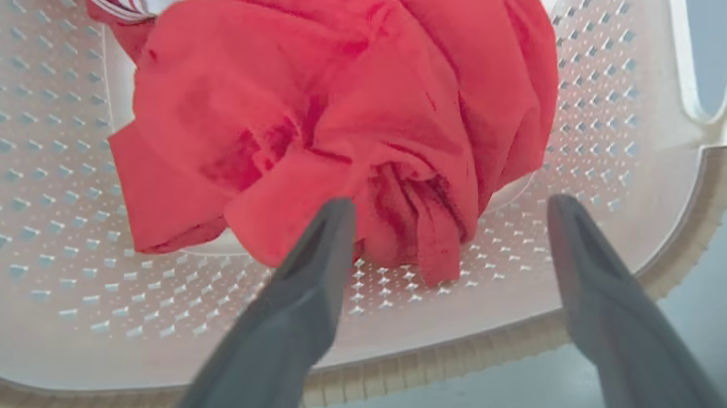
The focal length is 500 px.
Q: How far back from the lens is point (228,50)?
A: 22.9 cm
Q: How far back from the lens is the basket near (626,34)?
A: 21.9 cm
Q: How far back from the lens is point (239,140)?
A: 24.6 cm
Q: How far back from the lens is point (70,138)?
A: 27.0 cm
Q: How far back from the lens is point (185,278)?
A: 27.5 cm
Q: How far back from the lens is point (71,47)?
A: 27.6 cm
